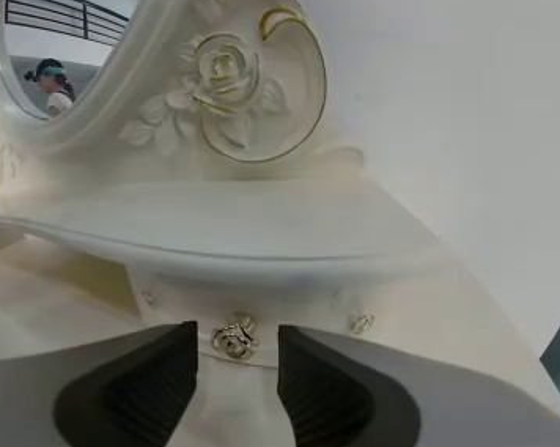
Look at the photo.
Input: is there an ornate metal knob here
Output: Yep.
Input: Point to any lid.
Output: I don't see any lid in this image.
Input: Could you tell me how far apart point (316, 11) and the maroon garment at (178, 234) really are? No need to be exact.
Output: This image doesn't seem to have a maroon garment in it.
